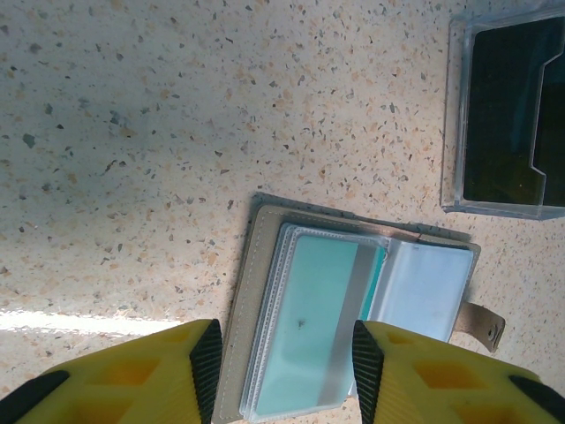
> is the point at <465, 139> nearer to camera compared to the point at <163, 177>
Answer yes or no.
No
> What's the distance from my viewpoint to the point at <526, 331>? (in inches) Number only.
11.2
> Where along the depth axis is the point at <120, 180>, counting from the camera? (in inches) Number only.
5.0
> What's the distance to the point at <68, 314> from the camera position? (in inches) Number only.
5.0
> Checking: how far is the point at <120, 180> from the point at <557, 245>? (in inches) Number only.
12.9
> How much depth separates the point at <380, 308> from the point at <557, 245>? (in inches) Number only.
3.7
